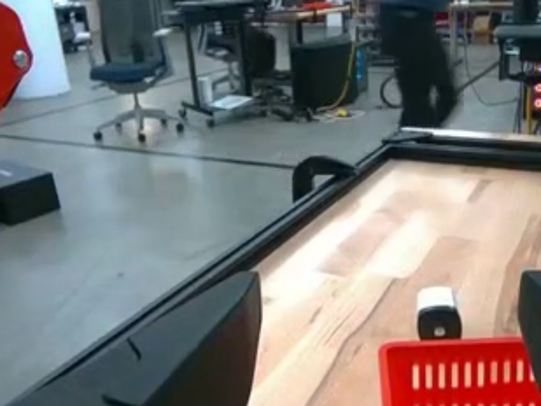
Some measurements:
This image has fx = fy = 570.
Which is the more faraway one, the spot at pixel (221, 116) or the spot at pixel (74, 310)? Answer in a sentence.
The spot at pixel (221, 116) is further away.
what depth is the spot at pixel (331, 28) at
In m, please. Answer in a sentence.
Its depth is about 5.03 meters.
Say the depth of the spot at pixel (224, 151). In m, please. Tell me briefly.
3.80 meters, roughly.
